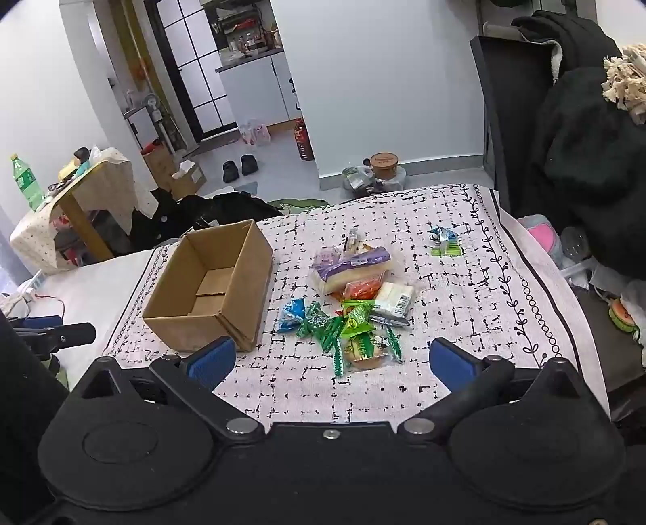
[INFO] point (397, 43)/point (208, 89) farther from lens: point (208, 89)
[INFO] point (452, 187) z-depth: 57.3 centimetres
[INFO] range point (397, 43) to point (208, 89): 241.4 centimetres
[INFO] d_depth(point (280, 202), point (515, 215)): 119.8 centimetres
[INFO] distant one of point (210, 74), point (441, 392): point (210, 74)
